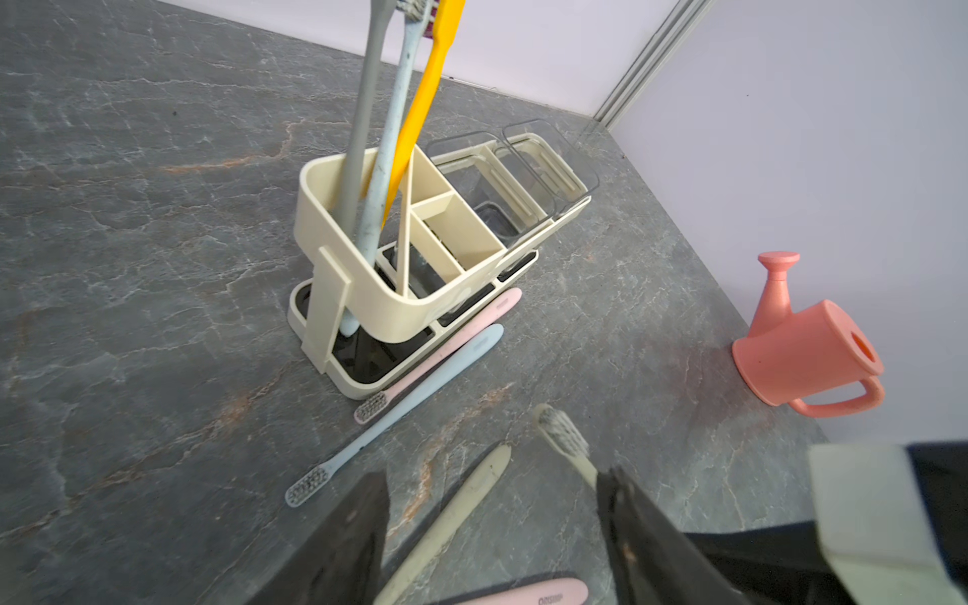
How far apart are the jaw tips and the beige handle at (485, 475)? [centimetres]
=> approximately 14.3 cm
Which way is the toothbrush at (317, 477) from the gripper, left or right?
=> left
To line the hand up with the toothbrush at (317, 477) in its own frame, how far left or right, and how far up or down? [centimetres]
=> 8.9 cm left, 7.1 cm down
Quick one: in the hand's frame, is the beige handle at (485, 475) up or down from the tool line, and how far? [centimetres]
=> 11.2 cm down
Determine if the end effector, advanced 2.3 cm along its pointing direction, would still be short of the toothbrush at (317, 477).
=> yes
